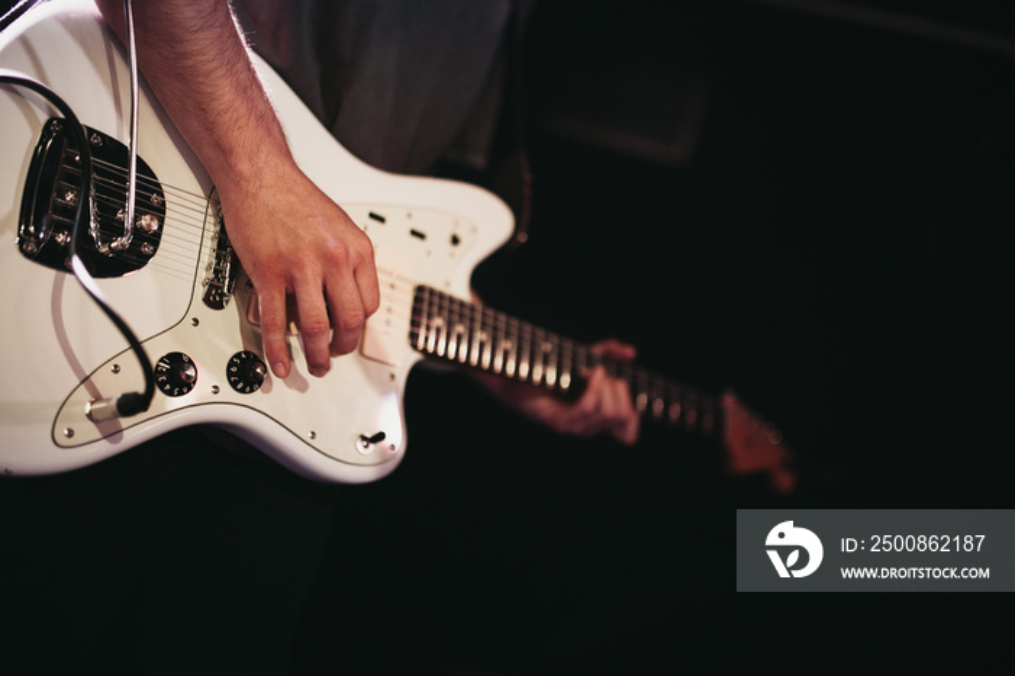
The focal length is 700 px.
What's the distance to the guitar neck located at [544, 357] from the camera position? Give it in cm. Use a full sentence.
Relative to the camera, the guitar neck located at [544, 357] sits at a depth of 77.4 cm.
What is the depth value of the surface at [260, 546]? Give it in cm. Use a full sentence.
The surface at [260, 546] appears at a camera distance of 56.7 cm.
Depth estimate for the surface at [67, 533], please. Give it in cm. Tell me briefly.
The depth of the surface at [67, 533] is 47.8 cm.
